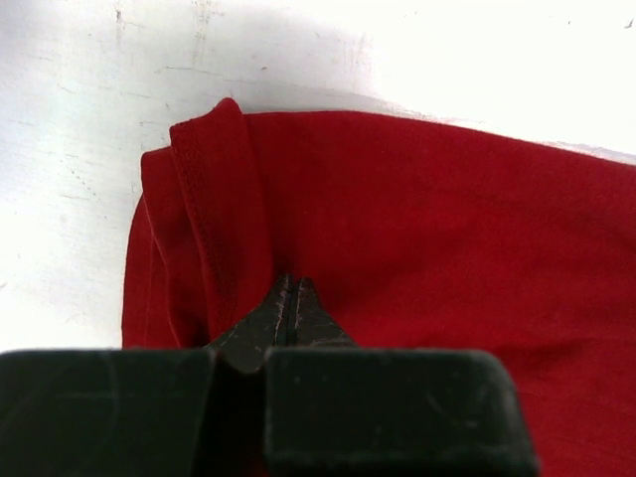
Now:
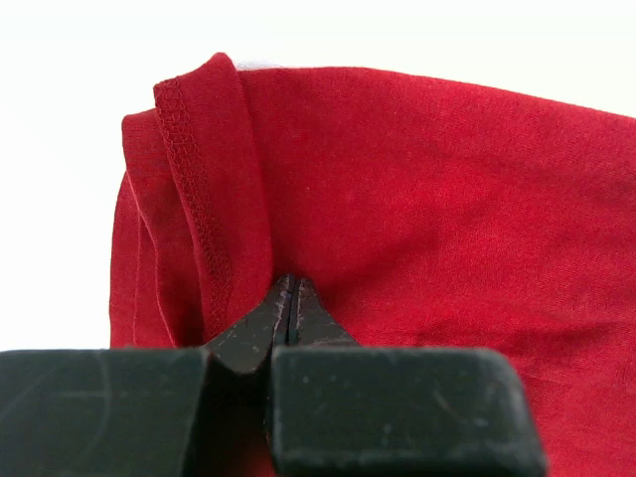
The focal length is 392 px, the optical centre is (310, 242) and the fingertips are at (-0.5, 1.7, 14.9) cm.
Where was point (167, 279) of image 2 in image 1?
[176, 295]
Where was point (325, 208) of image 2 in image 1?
[321, 231]
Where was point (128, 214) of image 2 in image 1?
[142, 238]
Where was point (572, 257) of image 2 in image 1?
[545, 279]
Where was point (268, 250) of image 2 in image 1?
[269, 265]
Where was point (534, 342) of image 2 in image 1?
[513, 356]
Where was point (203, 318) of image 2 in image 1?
[208, 327]
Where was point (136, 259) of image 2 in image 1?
[148, 279]
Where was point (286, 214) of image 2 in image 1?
[286, 235]
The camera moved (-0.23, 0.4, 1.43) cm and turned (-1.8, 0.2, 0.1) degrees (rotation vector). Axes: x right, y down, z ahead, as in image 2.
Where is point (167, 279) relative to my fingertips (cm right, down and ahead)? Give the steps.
Same point in image 1: (176, 295)
Lens distortion: small
Corrected for the turn = (176, 295) rotated by (1.8, -0.2, -0.1) degrees = (175, 283)
Shift in x = 175 - 167 = 8 px, too small to triangulate
Depth: about 14.1 cm
Right of the camera = (x - centre x) * depth / focal length = (167 - 310) * 14.1 / 392 = -5.1 cm
Down from the camera = (y - centre y) * depth / focal length = (279 - 242) * 14.1 / 392 = 1.3 cm
From the fingertips = (right, down, depth) - fingertips = (-5.1, 1.3, 14.1) - (-0.5, 1.7, 14.9) = (-4.6, -0.4, -0.8) cm
Would the fingertips close on that exact spot? maybe
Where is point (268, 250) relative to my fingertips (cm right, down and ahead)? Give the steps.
Same point in image 1: (269, 265)
Lens distortion: small
Corrected for the turn = (269, 265) rotated by (1.8, -0.2, -0.1) degrees = (268, 253)
Shift in y = 253 - 250 = 3 px, too small to triangulate
Depth: about 13.6 cm
Right of the camera = (x - centre x) * depth / focal length = (268 - 310) * 13.6 / 392 = -1.5 cm
Down from the camera = (y - centre y) * depth / focal length = (250 - 242) * 13.6 / 392 = 0.3 cm
From the fingertips = (right, down, depth) - fingertips = (-1.5, 0.3, 13.6) - (-0.5, 1.7, 14.9) = (-1.0, -1.4, -1.3) cm
Would the fingertips close on that exact spot? no
